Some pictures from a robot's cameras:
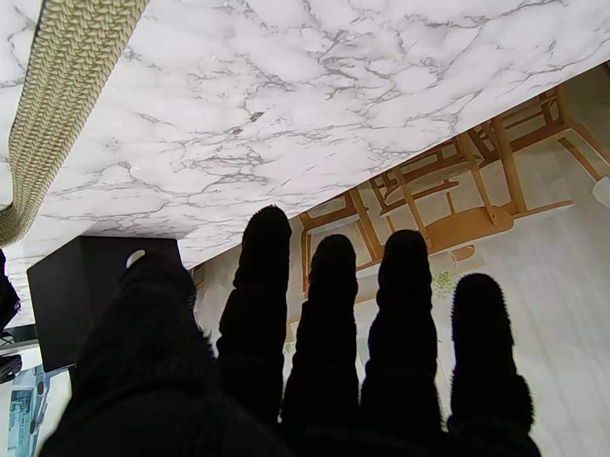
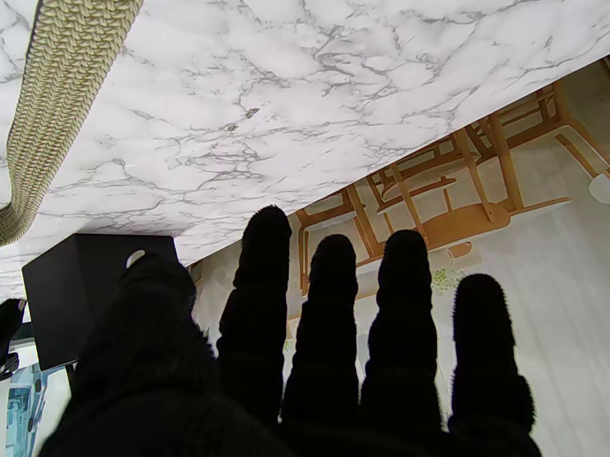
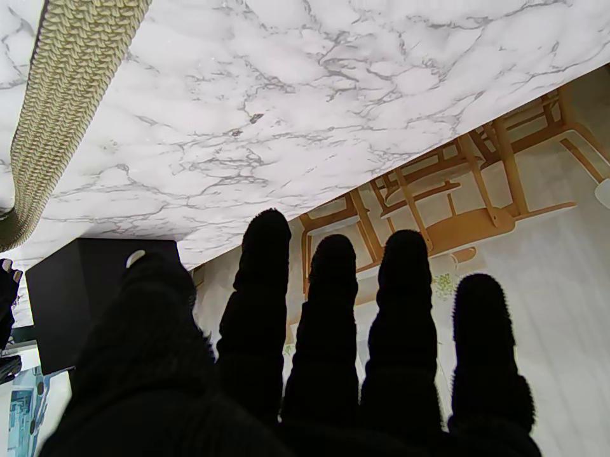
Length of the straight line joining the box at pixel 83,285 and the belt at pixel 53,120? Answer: 27.1 cm.
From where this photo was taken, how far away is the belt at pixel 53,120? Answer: 21.8 cm.
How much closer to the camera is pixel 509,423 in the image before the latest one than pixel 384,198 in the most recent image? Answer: 59.5 cm.
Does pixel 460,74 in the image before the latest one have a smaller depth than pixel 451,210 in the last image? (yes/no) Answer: Yes.
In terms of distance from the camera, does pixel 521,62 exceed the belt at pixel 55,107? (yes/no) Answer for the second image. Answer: Yes.
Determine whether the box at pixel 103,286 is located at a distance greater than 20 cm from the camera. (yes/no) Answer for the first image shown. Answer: Yes.
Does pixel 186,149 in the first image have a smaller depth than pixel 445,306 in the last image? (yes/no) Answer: Yes.
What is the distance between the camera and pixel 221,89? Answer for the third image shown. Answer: 24.2 cm.
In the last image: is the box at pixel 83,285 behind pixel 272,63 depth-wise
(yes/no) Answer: Yes.
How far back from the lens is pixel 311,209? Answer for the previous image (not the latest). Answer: 75.8 cm.
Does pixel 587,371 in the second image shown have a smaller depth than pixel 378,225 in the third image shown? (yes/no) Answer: Yes.
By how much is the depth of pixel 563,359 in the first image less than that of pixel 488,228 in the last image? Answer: 8.9 cm.
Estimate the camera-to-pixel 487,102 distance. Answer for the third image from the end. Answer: 38.4 cm.
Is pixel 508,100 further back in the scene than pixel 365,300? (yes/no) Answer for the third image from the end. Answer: No.
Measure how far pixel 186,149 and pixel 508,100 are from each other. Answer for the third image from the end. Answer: 35.5 cm.
